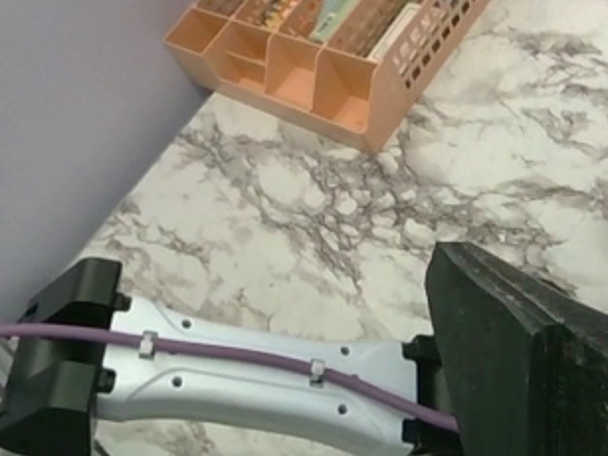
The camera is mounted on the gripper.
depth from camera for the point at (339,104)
0.914 metres
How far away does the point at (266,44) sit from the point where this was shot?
0.925 metres
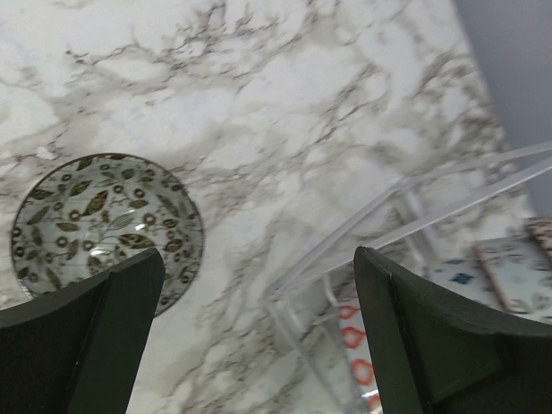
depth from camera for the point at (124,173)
0.255 metres
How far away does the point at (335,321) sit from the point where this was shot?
0.360 metres
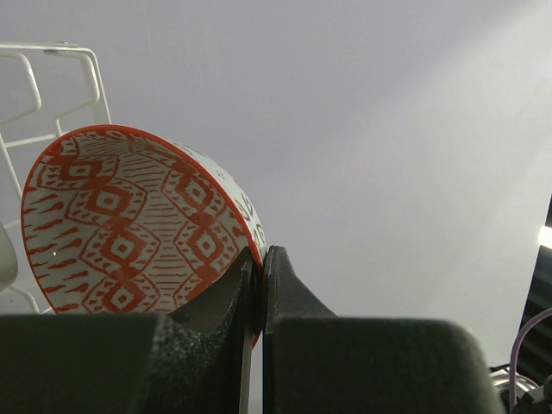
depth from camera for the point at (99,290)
0.179 metres
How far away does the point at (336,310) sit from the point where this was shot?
0.605 metres
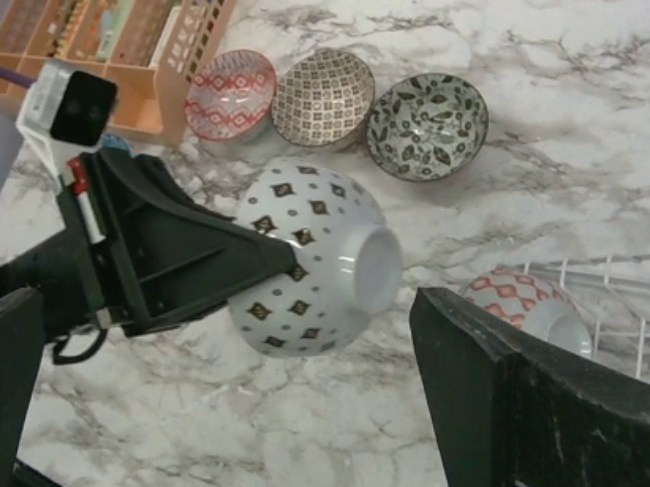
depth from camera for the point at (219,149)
0.758 metres
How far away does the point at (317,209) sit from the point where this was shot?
0.324 metres
